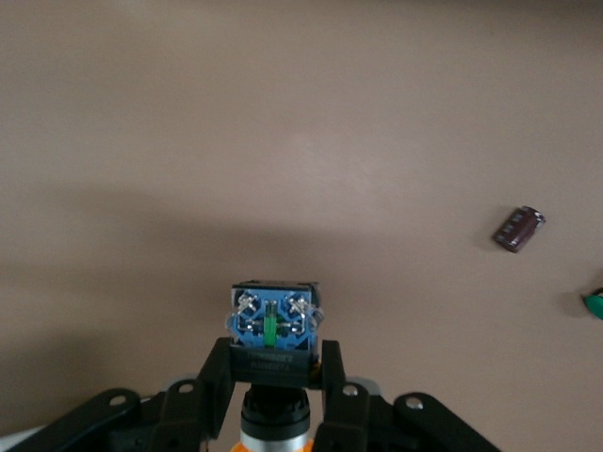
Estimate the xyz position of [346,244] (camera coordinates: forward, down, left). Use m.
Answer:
(0.449, 0.021, -0.052)

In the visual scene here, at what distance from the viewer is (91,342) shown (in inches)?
18.18

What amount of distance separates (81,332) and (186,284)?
0.493ft

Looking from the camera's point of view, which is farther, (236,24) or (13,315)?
(13,315)

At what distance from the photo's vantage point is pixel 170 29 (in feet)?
1.412

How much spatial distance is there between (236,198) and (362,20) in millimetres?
259

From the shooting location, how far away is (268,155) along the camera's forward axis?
0.441 m

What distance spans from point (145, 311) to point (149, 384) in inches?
3.82

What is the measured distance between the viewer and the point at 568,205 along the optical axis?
44.3 cm

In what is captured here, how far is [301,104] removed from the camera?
0.436 metres

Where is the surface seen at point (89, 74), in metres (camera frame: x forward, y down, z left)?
(0.435, -0.184, 0.259)

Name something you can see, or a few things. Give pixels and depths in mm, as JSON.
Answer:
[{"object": "button", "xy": [270, 320], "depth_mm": 145}]

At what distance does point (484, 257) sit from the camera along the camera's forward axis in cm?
44.9

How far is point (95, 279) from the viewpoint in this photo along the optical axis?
0.455 m

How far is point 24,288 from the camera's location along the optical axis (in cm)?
45.6

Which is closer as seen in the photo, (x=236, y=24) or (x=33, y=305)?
(x=236, y=24)

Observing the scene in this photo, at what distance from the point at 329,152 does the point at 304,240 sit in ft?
0.366
